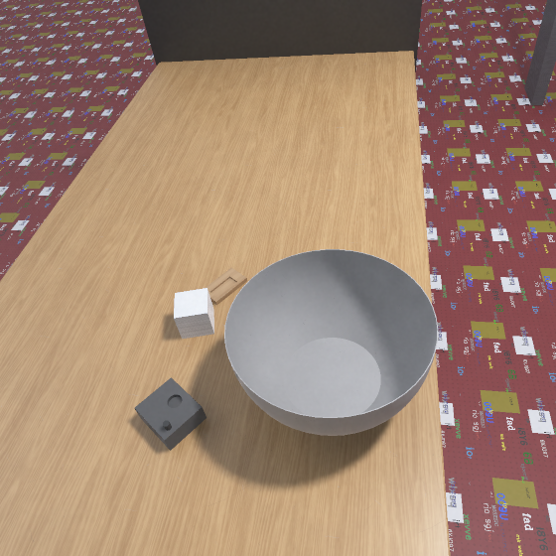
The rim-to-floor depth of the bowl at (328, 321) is 4.6 in.
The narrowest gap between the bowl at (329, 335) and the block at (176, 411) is 2.8 in.
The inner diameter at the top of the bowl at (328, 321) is 9.5 in.
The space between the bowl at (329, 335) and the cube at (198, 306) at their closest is 3.1 in.
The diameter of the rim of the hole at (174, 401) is 0.8 in.
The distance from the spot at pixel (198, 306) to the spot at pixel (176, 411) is 6.2 in.
